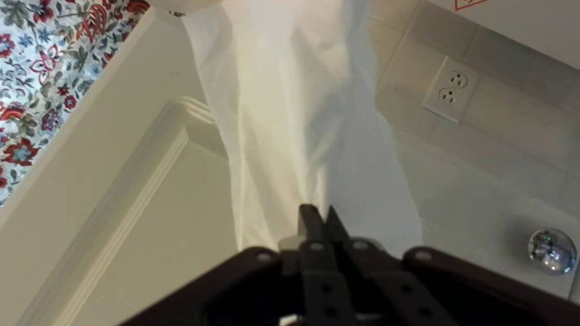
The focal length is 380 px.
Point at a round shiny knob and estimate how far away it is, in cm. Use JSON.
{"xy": [553, 250], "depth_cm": 25.6}
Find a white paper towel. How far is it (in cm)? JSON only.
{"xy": [287, 119], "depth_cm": 16.7}
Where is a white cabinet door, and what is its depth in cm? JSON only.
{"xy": [166, 248], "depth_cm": 26.3}
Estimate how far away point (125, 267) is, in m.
0.258
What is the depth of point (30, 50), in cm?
59.0
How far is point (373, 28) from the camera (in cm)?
68.7
